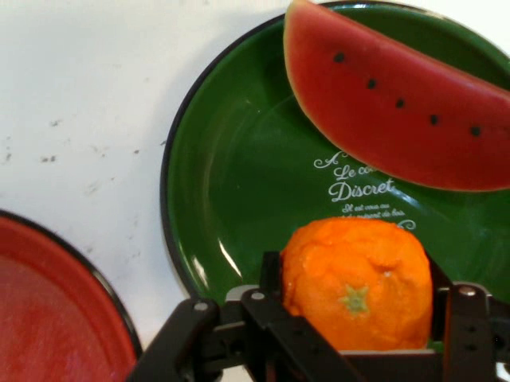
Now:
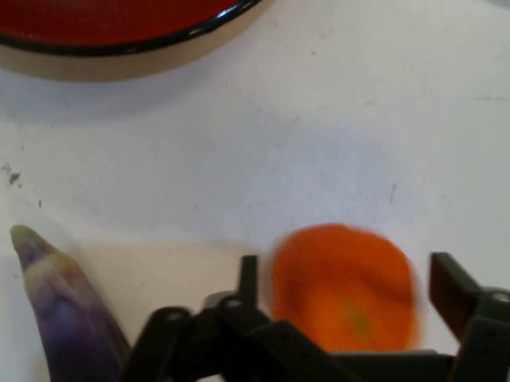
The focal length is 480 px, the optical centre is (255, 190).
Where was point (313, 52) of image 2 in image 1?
out of view
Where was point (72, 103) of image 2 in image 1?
out of view
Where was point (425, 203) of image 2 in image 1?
out of view
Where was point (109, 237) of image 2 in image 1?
out of view
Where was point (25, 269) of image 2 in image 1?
out of view
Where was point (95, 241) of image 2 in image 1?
out of view
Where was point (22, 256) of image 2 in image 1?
out of view
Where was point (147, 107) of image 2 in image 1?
out of view
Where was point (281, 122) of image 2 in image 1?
out of view
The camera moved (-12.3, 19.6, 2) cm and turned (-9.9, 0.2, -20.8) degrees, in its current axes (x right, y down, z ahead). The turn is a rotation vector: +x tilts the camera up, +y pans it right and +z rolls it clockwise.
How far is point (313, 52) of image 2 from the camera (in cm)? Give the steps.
In image 1: out of view, so can't triangulate
Depth by eye ≈ 25.1 cm
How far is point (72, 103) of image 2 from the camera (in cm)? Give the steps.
In image 1: out of view, so can't triangulate
Depth by eye ≈ 24.3 cm
